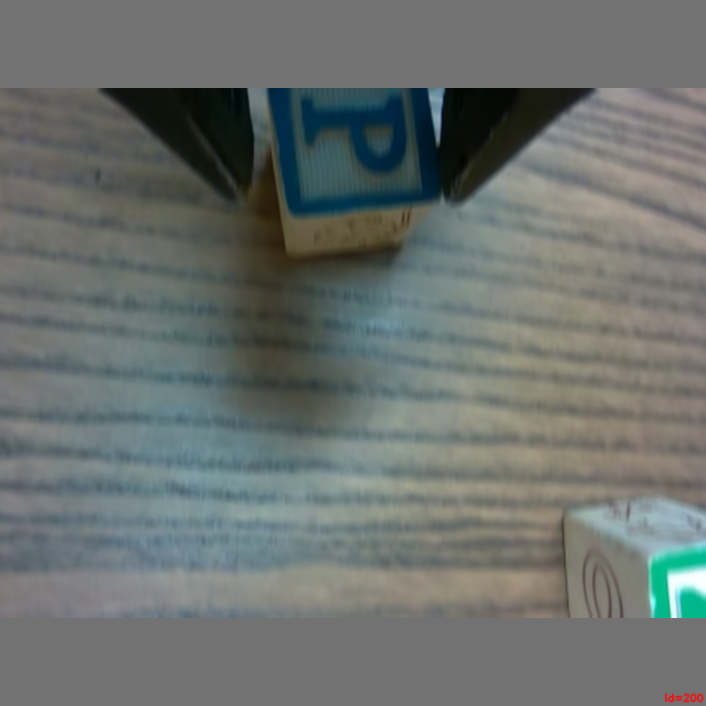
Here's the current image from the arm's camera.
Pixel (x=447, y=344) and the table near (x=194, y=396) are 62mm apart.
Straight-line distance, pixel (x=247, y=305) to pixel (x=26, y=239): 51mm.
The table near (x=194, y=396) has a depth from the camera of 112mm.
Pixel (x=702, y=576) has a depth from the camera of 94mm.
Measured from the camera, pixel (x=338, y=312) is 117mm away.
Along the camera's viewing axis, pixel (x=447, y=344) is 120mm out.
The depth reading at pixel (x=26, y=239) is 108mm.
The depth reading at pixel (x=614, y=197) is 127mm.
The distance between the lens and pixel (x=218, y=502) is 112mm.
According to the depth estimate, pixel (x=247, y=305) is 114mm from the camera.
